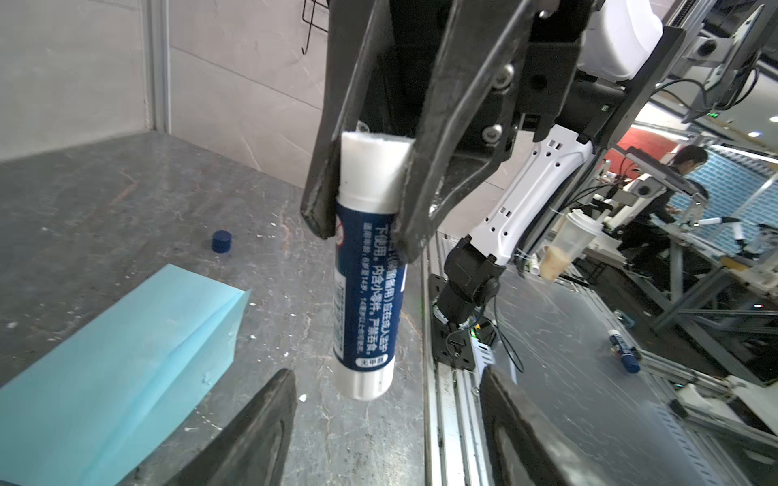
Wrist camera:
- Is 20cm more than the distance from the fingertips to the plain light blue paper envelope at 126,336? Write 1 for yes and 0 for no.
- 0
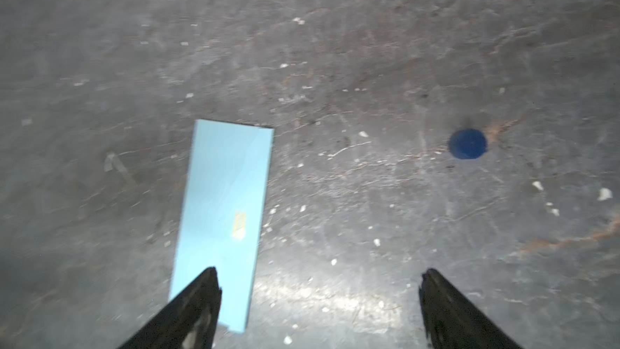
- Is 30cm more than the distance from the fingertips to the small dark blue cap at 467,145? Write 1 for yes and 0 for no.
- 1
